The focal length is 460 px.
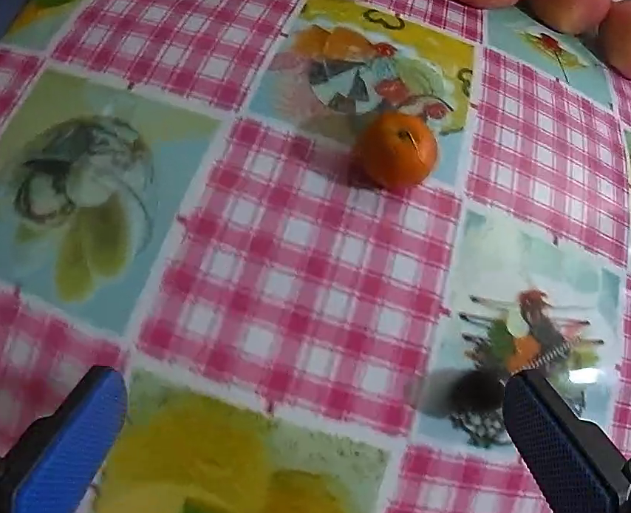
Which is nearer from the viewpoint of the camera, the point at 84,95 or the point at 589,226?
the point at 84,95

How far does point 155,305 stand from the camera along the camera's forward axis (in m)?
0.184

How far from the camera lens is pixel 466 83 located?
25.2 centimetres

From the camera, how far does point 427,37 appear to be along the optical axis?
0.857 feet

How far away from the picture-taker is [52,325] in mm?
172

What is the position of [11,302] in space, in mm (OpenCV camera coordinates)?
(-137, 22, 171)

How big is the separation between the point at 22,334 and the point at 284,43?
20.4 centimetres

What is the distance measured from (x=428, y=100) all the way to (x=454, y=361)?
0.144 metres

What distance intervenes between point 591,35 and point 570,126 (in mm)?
141

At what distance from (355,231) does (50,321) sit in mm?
146

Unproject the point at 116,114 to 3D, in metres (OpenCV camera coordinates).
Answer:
(-0.102, -0.072, 0.208)

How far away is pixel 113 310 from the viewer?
0.591 ft

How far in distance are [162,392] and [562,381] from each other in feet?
0.635

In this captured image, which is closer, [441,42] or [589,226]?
[589,226]

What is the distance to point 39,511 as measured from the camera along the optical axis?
0.062 m

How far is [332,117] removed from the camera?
0.227m

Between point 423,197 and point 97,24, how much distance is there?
0.214m

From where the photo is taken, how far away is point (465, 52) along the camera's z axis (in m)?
0.263

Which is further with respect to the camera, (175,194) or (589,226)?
(589,226)

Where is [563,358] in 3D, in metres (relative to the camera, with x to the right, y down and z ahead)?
(0.130, 0.055, 0.210)

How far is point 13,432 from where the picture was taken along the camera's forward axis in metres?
0.154

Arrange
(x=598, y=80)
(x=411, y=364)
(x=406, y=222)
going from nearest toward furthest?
(x=411, y=364)
(x=406, y=222)
(x=598, y=80)

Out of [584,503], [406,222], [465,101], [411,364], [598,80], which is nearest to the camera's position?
[584,503]
